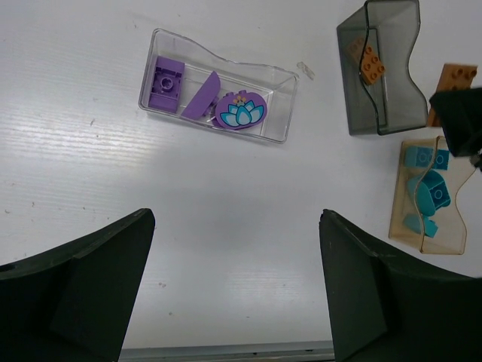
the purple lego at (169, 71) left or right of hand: Left
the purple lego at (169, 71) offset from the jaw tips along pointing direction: 22.4 centimeters
